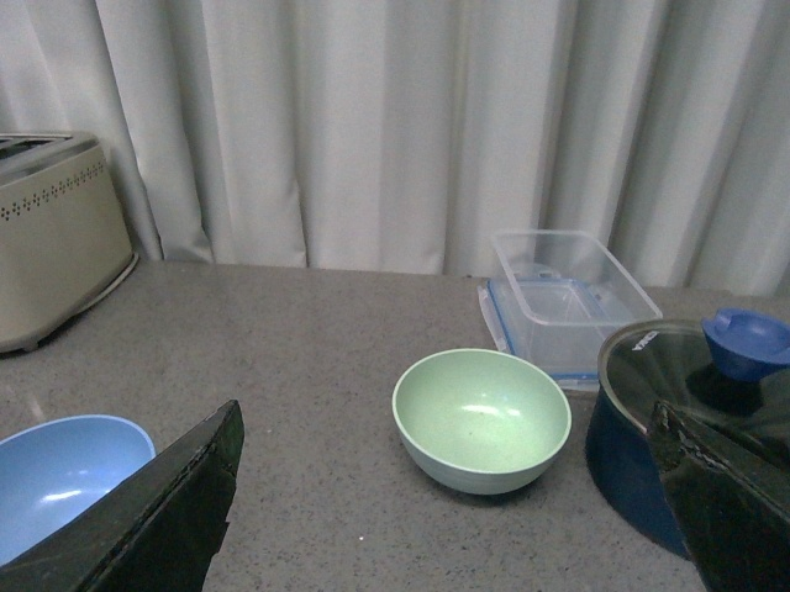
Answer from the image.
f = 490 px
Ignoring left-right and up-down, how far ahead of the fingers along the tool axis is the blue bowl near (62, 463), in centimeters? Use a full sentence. In the gripper's forward direction, the gap from the tips to the blue bowl near (62, 463) measures 17.7 centimeters.
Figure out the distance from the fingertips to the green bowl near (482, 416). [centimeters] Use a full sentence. The green bowl near (482, 416) is located 34.4 centimeters from the end effector's fingertips.
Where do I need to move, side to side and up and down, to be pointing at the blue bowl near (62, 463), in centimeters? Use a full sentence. To point right at the blue bowl near (62, 463), I need to shift 25.6 centimeters left and 21.5 centimeters down.
